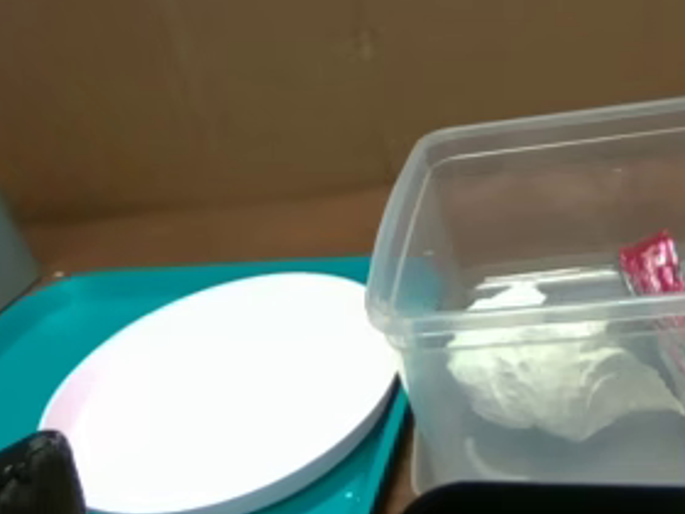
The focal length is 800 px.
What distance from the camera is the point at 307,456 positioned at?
373mm

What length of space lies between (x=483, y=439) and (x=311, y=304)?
0.18 meters

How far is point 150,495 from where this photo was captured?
0.38m

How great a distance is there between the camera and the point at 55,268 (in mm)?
663

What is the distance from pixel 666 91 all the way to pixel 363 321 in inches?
11.87

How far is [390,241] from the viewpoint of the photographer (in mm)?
337

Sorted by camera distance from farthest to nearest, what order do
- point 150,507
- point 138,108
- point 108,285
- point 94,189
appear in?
point 94,189 > point 138,108 > point 108,285 > point 150,507

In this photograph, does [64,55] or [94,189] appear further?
[94,189]

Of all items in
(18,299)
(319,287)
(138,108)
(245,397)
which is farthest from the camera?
(138,108)

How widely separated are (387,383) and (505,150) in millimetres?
140

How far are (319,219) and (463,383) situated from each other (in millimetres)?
341

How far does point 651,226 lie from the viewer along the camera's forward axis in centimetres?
43.3

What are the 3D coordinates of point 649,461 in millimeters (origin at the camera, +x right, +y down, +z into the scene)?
(119, 79, 301)

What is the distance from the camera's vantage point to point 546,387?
11.66 inches

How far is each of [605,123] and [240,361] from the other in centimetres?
24.0

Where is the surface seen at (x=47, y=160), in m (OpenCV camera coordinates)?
(-0.251, -0.085, 0.722)

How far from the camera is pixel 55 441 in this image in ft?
0.33

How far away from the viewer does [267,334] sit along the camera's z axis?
0.47m

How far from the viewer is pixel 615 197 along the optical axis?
427mm

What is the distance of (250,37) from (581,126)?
0.30 meters

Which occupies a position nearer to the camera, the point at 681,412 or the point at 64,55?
the point at 681,412

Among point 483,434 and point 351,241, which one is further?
point 351,241

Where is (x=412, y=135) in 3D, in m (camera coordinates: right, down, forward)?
(0.057, -0.097, 0.628)
